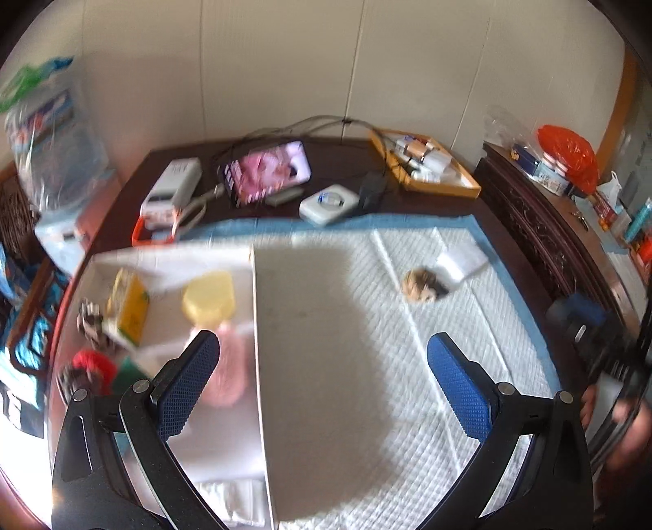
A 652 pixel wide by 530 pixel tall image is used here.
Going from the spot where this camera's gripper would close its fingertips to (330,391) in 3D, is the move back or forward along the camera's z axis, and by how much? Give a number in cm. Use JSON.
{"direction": "forward", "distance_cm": 9.8}

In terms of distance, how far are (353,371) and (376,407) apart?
0.046m

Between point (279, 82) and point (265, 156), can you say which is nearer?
point (265, 156)

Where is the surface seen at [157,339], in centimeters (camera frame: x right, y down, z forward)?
(-18.8, 8.3, 23.2)

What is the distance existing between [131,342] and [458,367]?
293mm

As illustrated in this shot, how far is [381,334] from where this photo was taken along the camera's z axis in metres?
0.274

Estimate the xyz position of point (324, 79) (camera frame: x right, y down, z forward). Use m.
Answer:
(0.005, -0.485, 0.520)

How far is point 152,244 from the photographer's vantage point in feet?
1.029

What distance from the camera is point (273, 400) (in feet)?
0.707

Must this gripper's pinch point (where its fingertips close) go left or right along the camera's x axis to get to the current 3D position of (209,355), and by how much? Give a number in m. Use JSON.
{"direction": "left", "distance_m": 0.049}

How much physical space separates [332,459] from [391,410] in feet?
0.254

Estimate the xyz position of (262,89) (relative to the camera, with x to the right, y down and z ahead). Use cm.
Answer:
(-15.6, -45.7, 51.8)

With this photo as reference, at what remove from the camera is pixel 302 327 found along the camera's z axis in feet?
0.886

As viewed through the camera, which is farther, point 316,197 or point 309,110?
point 309,110

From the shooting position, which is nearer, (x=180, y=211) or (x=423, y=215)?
(x=180, y=211)

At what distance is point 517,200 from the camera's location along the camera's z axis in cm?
60.8

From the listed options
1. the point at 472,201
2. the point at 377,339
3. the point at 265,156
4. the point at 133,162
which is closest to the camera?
the point at 377,339

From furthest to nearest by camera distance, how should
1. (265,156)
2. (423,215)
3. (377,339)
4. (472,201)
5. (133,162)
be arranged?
(133,162)
(472,201)
(423,215)
(265,156)
(377,339)

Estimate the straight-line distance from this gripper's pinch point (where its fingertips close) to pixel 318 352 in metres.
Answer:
0.135

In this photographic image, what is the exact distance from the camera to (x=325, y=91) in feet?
1.793

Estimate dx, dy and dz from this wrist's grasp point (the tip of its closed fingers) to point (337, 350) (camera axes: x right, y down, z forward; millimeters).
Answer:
(16, 54, 127)

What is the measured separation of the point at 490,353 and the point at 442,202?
1.064ft

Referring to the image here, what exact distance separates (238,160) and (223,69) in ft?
1.197

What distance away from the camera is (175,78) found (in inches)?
16.76

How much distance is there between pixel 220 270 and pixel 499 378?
38.6 centimetres

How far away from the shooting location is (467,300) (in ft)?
1.037

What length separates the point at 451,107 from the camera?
594mm
